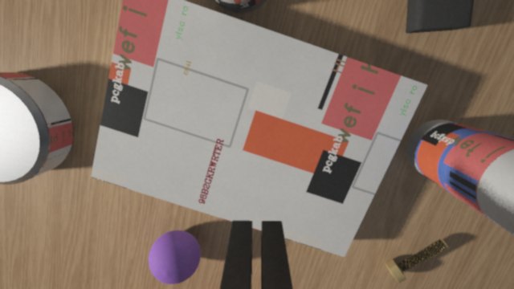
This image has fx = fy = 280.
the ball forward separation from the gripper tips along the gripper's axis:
2.3 inches
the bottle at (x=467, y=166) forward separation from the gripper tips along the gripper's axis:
1.7 inches
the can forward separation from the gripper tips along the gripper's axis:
3.4 inches
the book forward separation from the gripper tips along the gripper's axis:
3.7 inches
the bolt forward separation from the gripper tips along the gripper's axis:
3.0 inches
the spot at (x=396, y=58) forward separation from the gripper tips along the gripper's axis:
4.8 inches
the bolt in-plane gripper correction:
Right by 5.4 inches, down by 4.0 inches
